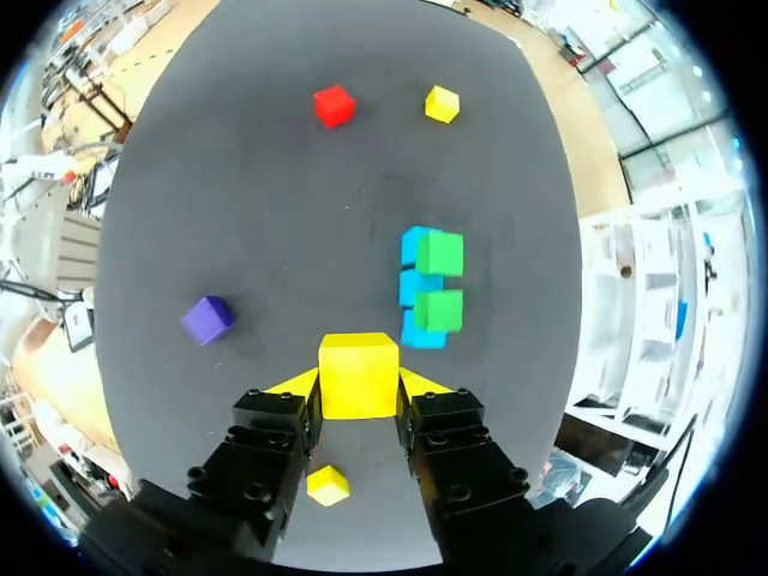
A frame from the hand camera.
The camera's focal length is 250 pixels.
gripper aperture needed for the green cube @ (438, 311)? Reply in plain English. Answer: Roughly 1.4 in.
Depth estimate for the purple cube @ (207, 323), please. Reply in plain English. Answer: The depth is 6.7 in.
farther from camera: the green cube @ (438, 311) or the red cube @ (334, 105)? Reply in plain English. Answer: The red cube is deeper.
